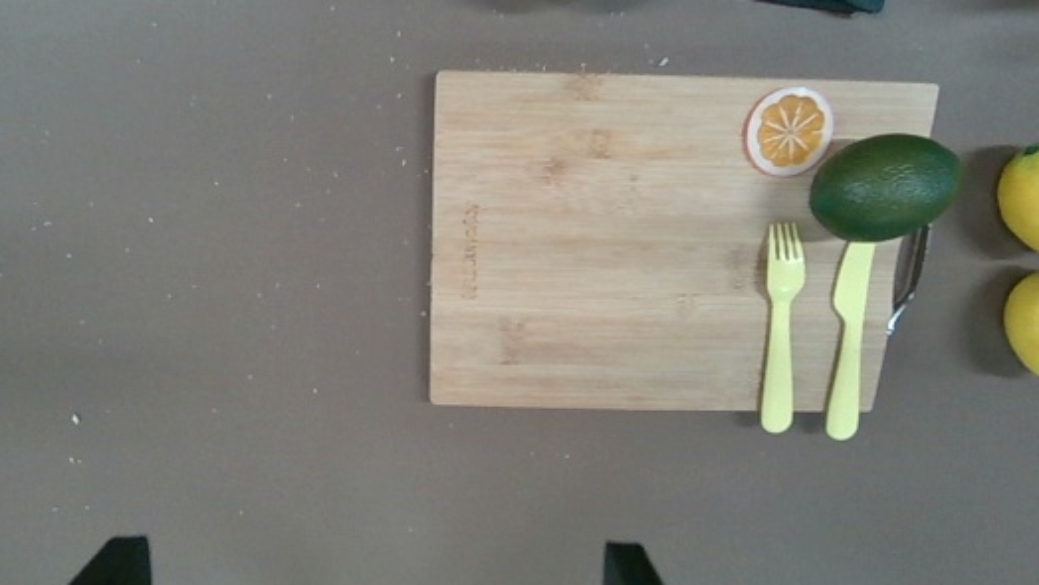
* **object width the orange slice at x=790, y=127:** 0.057 metres
